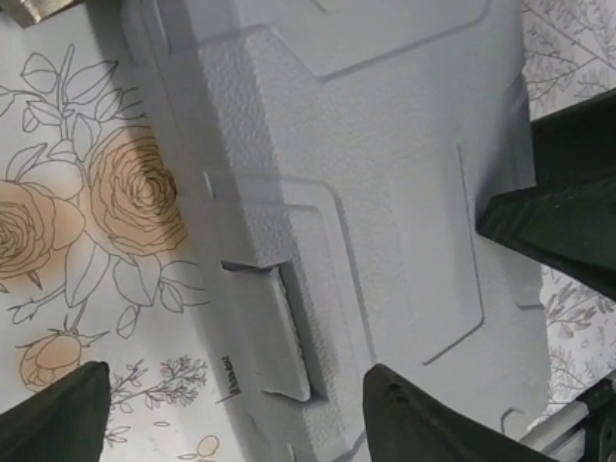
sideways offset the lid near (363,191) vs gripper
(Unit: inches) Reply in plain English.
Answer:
With respect to the gripper tips, the lateral displacement of the lid near (363,191) is 1.3 in right.
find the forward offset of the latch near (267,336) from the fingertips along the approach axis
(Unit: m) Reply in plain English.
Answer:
Only counting the approach direction, the latch near (267,336) is forward of the fingertip plane by 0.013 m.
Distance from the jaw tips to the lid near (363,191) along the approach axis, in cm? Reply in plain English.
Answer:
Along the gripper's pointing direction, the lid near (363,191) lies ahead of the fingertips by 3.8 cm.
